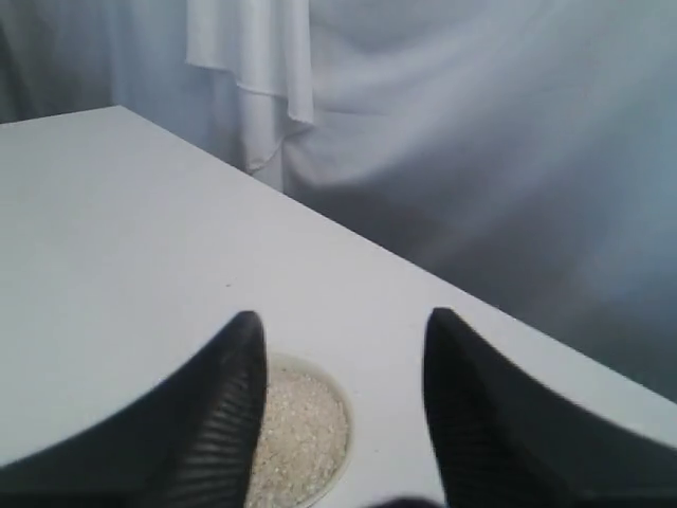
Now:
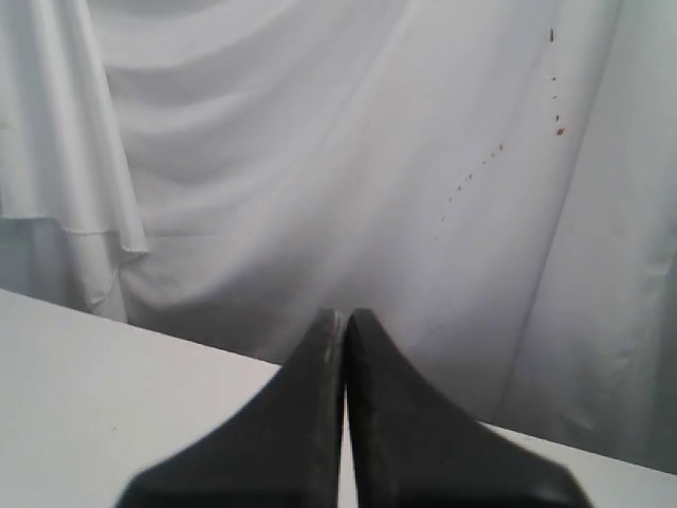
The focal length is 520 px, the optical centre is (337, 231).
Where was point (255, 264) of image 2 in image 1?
[427, 155]
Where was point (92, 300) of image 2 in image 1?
[252, 164]
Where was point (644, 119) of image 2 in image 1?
out of view
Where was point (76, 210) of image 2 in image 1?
[249, 61]
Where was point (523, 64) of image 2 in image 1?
out of view
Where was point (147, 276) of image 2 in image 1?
[308, 152]
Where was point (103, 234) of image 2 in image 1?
[272, 97]
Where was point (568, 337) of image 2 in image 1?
out of view
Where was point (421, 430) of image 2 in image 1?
on the gripper
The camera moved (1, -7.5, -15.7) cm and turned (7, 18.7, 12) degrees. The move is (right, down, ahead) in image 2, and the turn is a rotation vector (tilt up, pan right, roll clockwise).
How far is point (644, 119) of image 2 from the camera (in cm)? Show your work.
Same point in image 1: out of view, so can't triangulate
Depth ≈ 67.7 cm
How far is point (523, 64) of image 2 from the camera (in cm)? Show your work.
Same point in image 1: out of view, so can't triangulate
Depth ≈ 75.0 cm
